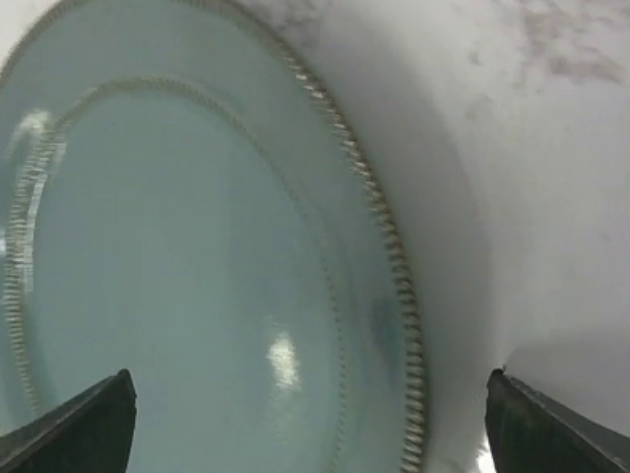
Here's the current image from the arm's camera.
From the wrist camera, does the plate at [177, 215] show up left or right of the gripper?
Left
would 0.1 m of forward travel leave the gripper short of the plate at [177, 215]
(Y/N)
N
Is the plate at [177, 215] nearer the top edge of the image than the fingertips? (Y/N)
Y
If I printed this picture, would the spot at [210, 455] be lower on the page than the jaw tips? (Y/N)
Y
